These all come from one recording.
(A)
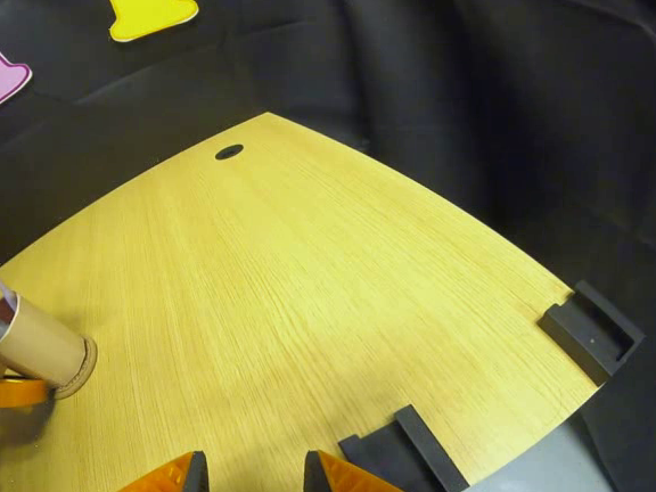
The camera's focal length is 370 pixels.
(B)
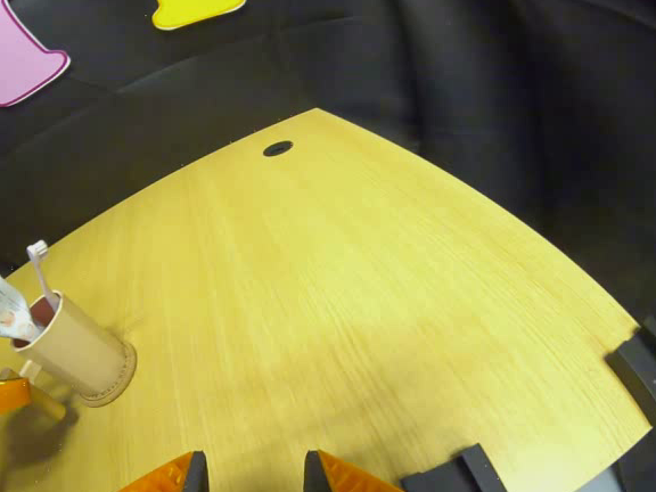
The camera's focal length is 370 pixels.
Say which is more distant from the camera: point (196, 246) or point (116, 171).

Point (116, 171).

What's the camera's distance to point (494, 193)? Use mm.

About 734 mm.

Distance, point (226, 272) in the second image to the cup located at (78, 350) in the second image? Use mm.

About 189 mm.

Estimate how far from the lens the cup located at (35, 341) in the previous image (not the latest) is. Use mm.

About 254 mm.

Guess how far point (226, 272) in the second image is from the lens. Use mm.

About 398 mm.

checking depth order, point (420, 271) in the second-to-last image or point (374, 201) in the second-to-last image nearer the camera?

Point (420, 271) in the second-to-last image.

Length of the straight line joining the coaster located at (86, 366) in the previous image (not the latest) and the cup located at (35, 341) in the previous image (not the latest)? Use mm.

About 68 mm.

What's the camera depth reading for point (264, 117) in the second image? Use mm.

About 739 mm.

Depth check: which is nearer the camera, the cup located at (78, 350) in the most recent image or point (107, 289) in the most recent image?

The cup located at (78, 350) in the most recent image.

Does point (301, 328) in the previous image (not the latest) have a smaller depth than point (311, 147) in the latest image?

Yes.

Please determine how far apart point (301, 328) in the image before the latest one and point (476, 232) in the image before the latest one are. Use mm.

About 199 mm.

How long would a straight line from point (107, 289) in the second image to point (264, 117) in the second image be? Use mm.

About 520 mm.

